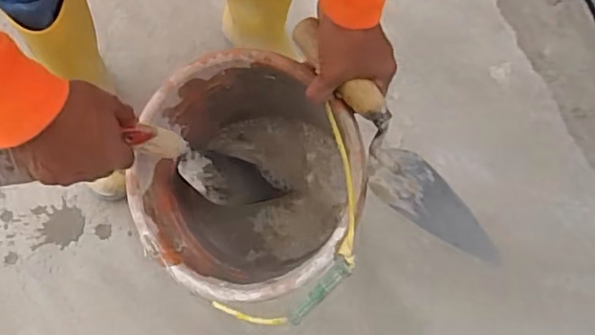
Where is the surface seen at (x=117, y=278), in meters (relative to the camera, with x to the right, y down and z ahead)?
(-0.290, 0.178, 0.880)

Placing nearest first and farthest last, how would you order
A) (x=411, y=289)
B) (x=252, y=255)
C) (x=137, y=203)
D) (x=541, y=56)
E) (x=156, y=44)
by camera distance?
(x=137, y=203), (x=252, y=255), (x=411, y=289), (x=156, y=44), (x=541, y=56)

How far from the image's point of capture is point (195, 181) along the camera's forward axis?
67.1 cm

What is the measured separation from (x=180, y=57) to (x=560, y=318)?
0.770 metres

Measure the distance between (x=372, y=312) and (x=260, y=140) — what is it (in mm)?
342

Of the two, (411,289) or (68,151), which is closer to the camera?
(68,151)

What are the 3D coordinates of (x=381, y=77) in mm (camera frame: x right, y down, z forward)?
(83, -91, 584)

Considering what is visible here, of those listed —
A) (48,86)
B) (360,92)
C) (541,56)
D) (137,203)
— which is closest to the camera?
(48,86)

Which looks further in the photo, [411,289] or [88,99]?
[411,289]

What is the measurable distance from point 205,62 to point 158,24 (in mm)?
497

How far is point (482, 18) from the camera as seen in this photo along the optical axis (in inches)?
44.68

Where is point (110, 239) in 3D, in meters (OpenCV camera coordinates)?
(-0.308, 0.119, 0.900)

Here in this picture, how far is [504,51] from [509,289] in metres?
0.449

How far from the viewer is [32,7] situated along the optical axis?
653mm

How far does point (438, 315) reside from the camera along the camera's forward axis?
0.916 meters

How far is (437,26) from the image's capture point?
1.138 m

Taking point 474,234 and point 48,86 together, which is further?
point 474,234

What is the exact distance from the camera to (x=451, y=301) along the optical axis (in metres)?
0.922

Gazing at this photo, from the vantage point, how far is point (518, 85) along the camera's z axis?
1.084m

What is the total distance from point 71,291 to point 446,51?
80.4cm

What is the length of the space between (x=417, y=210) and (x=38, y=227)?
632mm

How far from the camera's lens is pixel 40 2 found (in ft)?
2.153

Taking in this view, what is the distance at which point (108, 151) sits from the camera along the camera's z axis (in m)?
0.503
